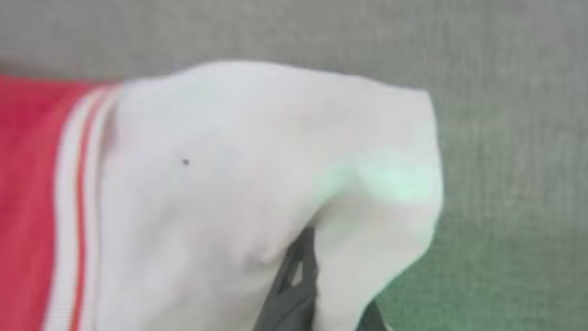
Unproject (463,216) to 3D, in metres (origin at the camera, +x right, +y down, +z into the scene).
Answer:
(0.052, 0.016, 0.109)

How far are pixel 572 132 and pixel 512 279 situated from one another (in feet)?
0.159

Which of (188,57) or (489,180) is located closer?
(489,180)

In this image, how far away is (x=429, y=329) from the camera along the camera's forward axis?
0.359 feet

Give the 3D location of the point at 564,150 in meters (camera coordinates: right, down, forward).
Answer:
(0.082, -0.004, 0.106)

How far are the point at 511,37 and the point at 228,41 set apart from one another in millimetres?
94

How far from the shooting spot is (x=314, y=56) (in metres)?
0.123

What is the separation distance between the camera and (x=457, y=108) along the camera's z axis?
0.113 metres

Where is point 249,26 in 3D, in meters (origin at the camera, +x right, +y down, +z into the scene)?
(-0.016, -0.048, 0.129)

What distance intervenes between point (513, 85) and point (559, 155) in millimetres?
26

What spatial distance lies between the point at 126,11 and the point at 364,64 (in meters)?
0.091

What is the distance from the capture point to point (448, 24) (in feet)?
0.382

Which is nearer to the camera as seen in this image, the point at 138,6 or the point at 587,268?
the point at 587,268

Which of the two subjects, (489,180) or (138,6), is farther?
(138,6)

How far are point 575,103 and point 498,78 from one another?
0.024 meters

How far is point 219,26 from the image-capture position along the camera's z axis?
5.15 inches

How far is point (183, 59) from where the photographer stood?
0.132 meters

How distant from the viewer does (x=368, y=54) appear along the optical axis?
0.119 meters

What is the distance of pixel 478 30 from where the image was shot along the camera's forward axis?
0.115 meters

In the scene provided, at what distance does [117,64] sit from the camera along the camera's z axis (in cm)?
13.6

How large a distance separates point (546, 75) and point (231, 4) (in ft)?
0.351
